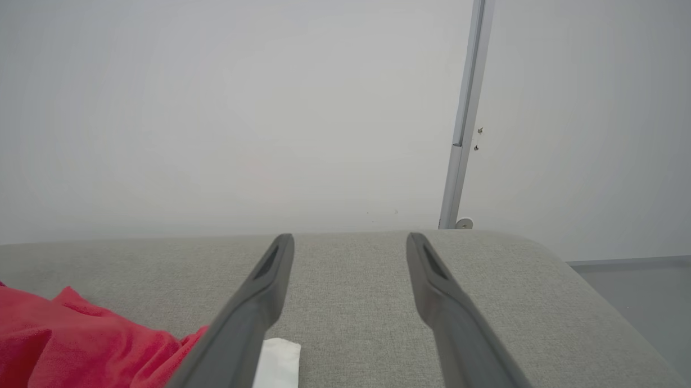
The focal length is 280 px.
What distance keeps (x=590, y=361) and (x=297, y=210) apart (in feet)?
1.663

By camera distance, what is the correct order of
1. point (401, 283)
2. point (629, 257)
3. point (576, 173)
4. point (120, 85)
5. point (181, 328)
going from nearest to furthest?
point (181, 328)
point (401, 283)
point (120, 85)
point (576, 173)
point (629, 257)

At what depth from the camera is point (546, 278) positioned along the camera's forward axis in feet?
1.202

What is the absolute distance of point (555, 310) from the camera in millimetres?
315

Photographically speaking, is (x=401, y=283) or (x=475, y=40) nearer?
(x=401, y=283)

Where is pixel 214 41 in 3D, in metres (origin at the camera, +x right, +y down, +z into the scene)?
(-0.221, -0.257, 0.462)

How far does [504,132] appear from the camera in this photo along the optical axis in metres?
0.626

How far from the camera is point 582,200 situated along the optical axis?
716 millimetres

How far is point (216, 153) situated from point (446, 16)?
0.489m

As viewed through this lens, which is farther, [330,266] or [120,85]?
[120,85]

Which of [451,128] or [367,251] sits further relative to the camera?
[451,128]

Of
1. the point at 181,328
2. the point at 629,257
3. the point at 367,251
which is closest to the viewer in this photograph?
the point at 181,328

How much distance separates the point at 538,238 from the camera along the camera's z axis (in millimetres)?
763

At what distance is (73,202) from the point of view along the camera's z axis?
56.3 centimetres

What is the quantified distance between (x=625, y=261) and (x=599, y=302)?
2.389ft

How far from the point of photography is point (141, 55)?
18.09 inches

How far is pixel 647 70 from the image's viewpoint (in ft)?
1.886

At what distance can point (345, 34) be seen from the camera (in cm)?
47.6

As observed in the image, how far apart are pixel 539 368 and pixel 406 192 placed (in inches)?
15.67

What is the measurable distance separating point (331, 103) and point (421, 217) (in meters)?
0.323

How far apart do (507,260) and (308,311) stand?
289mm

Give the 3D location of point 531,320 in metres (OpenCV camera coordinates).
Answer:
(0.203, 0.138, 0.301)

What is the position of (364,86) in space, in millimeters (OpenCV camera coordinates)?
(34, -199, 514)
